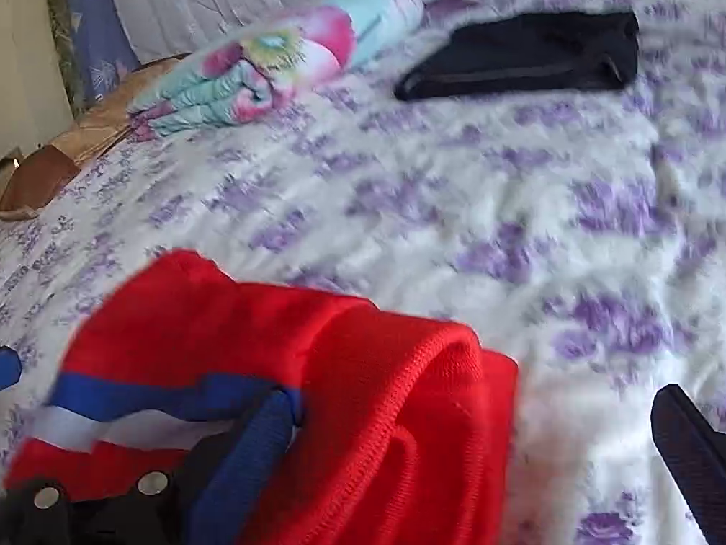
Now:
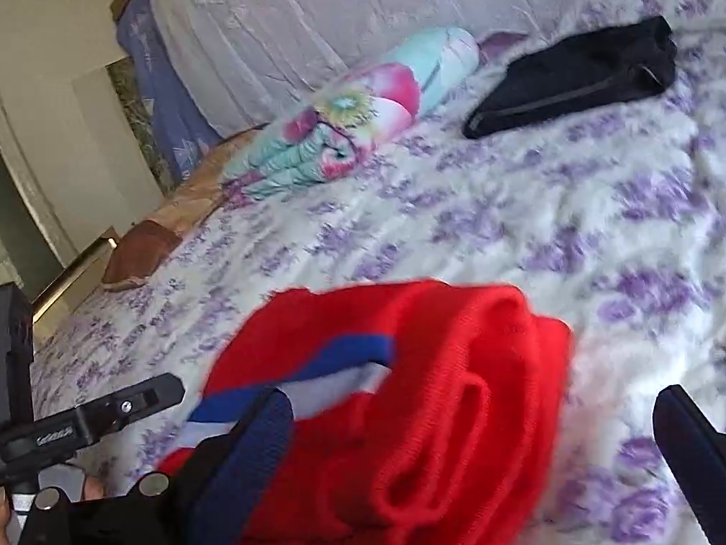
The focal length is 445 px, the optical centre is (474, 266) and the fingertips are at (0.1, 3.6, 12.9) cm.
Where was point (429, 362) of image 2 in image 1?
[361, 419]
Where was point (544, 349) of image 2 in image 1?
[492, 400]
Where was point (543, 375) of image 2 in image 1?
[489, 432]
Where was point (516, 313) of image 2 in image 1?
[465, 360]
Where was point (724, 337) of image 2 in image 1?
[699, 393]
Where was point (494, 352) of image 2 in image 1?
[430, 403]
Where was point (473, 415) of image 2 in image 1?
[397, 476]
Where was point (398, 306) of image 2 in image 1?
[323, 322]
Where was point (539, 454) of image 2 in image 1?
[482, 530]
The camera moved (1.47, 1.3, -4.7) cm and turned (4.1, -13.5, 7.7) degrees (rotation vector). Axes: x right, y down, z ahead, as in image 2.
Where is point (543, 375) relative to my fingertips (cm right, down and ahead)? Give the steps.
Same point in image 1: (489, 432)
Lens distortion: small
With the camera's turn undone = (489, 432) rotated by (-4.1, 13.5, -7.7) degrees = (625, 466)
Parallax in y = 466 - 375 = 91 px
Pixels from centre = 466 - 266 = 200 px
Depth = (focal length * move down - pixels from centre * move ahead) / parallax = (445 * 1.3 - 200 * (-4.7)) / 91 = (578.5 - (-940)) / 91 = 1518.5 / 91 = 16.7 cm
Right of the camera = (x - centre x) * depth / focal length = (543 - 474) * 16.7 / 445 = 2.6 cm
Down from the camera = (y - centre y) * depth / focal length = (375 - 266) * 16.7 / 445 = 4.1 cm
Offset = (right, down, depth) - fingertips = (2.6, 4.1, 16.7) - (0.1, 3.6, 12.9) = (2.5, 0.5, 3.8) cm
Between the fingers? no
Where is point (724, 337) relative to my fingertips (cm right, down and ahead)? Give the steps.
Same point in image 1: (699, 393)
Lens distortion: noticeable, but triangulation still works here
With the camera's turn undone = (699, 393) rotated by (-4.1, 13.5, -7.7) degrees = (881, 408)
Parallax in x = 881 - 724 = 157 px
Pixels from centre = 881 - 474 = 407 px
Depth = (focal length * move right - pixels from centre * move ahead) / parallax = (445 * 1.47 - 407 * (-4.7)) / 157 = (654.15 - (-1912.9)) / 157 = 2567.05 / 157 = 16.4 cm
Right of the camera ≈ 10.5 cm
Down from the camera ≈ 3.0 cm
Offset = (right, down, depth) - fingertips = (10.5, 3.0, 16.4) - (0.1, 3.6, 12.9) = (10.4, -0.6, 3.5) cm
Between the fingers? no
